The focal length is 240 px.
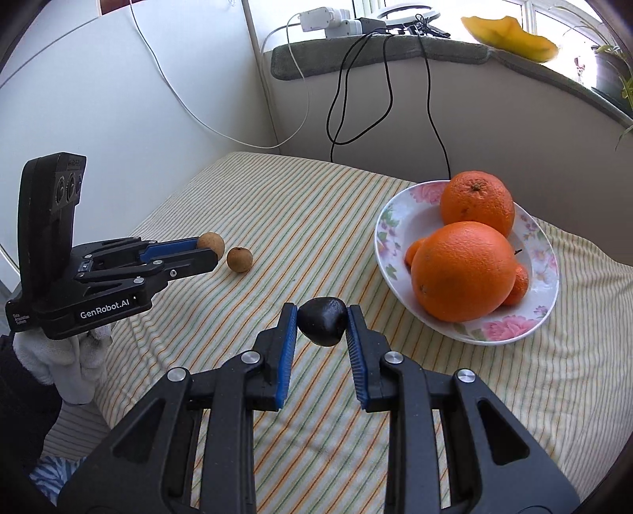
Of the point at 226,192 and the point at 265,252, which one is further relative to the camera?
the point at 226,192

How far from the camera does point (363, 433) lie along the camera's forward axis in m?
0.121

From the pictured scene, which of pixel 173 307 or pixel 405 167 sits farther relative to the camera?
pixel 405 167

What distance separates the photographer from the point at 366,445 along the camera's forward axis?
0.378 ft

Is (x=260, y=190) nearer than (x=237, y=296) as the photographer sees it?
No

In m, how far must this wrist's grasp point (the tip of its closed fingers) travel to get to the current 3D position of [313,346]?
0.055

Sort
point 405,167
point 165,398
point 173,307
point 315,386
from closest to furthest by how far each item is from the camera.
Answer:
point 165,398
point 315,386
point 173,307
point 405,167

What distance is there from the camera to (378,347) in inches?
3.25

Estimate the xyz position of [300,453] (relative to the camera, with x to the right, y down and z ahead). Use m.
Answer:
(-0.012, 0.131, 0.116)

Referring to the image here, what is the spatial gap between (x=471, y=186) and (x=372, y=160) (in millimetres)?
317

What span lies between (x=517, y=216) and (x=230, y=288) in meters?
0.298

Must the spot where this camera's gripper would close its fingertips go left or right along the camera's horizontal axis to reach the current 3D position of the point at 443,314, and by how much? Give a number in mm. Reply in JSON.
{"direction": "right", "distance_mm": 72}

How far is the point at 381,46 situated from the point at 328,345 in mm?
422

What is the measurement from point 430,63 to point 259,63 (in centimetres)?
36.5

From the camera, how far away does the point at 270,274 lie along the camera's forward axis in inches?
8.92

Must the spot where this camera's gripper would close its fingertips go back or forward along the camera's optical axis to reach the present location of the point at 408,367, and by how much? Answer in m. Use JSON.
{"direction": "back", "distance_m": 0.061}

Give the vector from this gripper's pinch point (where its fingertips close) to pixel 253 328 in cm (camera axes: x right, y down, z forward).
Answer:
(-5.5, 2.7, 5.9)

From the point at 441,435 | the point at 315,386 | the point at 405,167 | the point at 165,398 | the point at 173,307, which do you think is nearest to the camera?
the point at 165,398

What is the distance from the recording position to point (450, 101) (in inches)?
11.51

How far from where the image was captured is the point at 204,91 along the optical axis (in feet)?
1.164

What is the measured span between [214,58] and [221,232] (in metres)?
0.368

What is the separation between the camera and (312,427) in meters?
0.129

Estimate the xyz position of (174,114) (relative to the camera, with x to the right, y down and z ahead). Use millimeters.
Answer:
(-256, -243, 328)

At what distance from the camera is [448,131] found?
0.331 m

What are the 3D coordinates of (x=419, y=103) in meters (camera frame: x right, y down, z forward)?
(0.166, -0.243, 0.324)

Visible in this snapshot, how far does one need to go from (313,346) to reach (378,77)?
0.406 metres

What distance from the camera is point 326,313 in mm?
106
